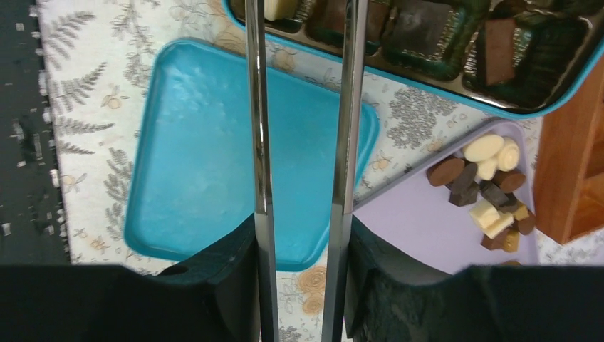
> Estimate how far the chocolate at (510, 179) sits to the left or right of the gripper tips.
8.7 inches to the right, roughly.
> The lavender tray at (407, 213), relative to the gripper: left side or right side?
It's right for the lavender tray.
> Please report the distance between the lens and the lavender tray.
That's 13.2 inches.
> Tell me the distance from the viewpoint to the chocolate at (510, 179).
Depth: 12.9 inches.
